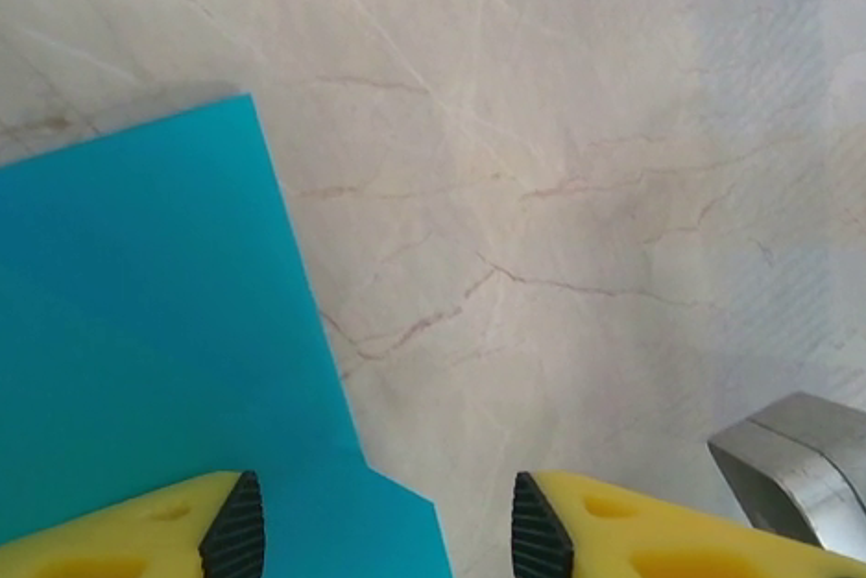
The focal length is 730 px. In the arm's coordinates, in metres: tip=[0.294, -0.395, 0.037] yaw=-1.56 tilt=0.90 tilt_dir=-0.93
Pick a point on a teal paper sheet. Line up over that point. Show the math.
Teal paper sheet: at (120, 314)
Going straight down, the gripper lands at: (304, 482)
Offset right in the image ≈ -0.027 m
Offset up in the image ≈ 0.026 m
Image right, in the arm's axes = (cos(yaw), sin(yaw)) = (cos(-1.56), sin(-1.56)) = (0.011, -1.000)
Image up, in the arm's axes = (-sin(yaw), cos(yaw)) = (1.000, 0.011)
Move = offset right * image right + offset up * image up = -0.027 * (0.011, -1.000) + 0.026 * (1.000, 0.011) = (0.026, 0.027) m
Target = tip + move = (0.294, -0.395) + (0.026, 0.027) = (0.320, -0.368) m
Distance to move = sqrt(0.026^2 + 0.027^2) = 0.037 m
Lined up already (within 0.02 m)? 0.037 >= 0.02, so no
